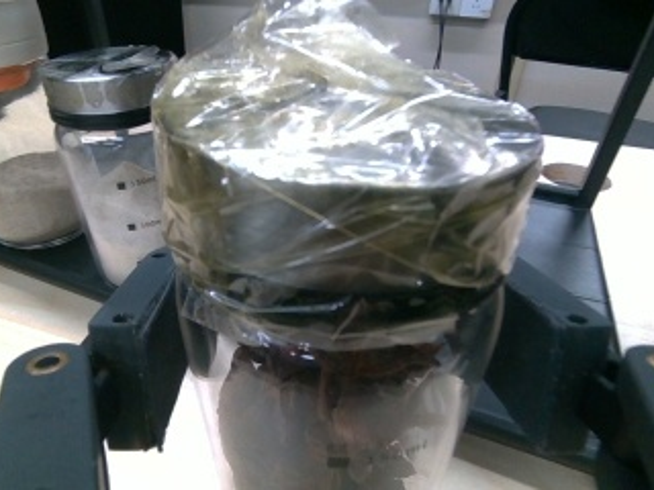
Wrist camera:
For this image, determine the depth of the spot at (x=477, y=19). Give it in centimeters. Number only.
156.4
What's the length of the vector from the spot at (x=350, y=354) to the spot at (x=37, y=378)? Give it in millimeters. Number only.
45
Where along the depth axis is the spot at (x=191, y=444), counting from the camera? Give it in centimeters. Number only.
22.5
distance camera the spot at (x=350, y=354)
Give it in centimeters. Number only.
6.7
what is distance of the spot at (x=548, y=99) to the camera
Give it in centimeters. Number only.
159.1
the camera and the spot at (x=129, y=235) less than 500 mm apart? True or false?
True.
